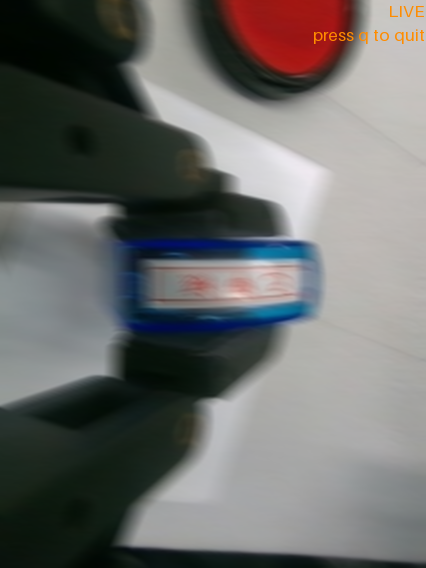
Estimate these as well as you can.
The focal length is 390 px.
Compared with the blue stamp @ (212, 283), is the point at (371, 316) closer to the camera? no
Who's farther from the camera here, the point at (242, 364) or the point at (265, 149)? the point at (265, 149)
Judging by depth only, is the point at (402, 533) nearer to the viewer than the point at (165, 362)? no
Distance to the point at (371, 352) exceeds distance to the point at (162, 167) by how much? roughly 125 millimetres
